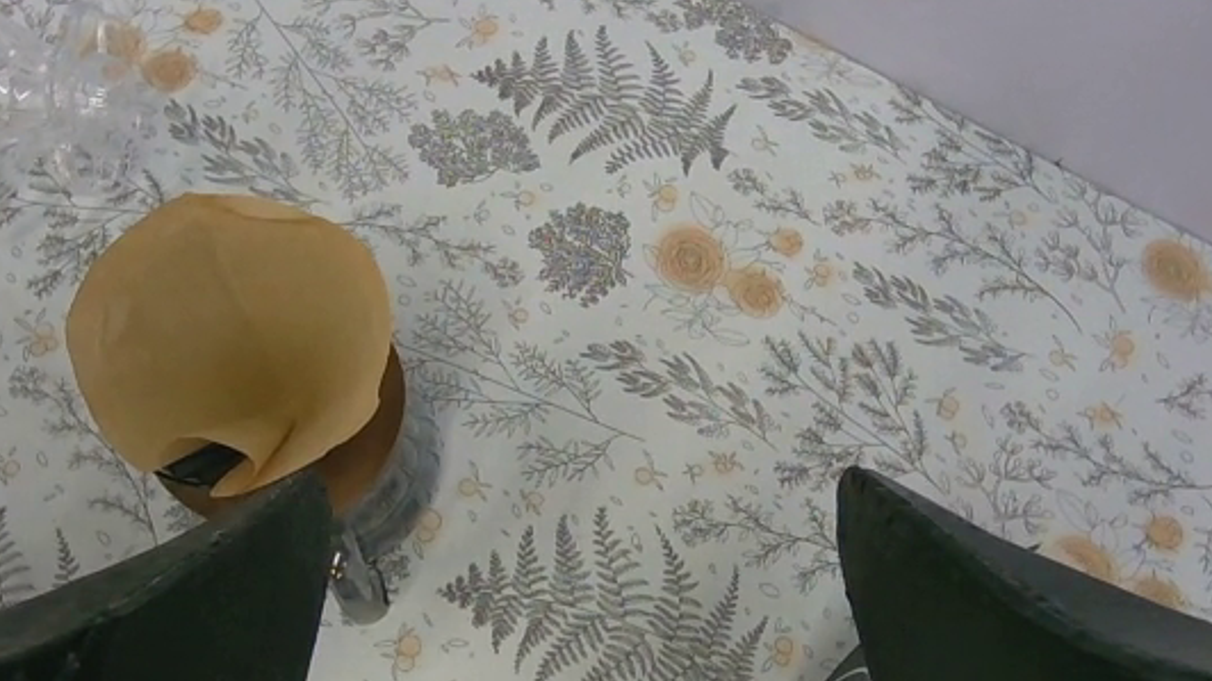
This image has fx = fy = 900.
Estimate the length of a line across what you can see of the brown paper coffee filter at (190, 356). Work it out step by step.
Actual size ≈ 9.5 cm
Opposite edges: (90, 407), (373, 265)
Apparent size = √((373 − 90)² + (407 − 265)²) = 317 px
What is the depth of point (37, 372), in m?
0.445
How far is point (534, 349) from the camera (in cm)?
47.2
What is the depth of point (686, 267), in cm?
49.7
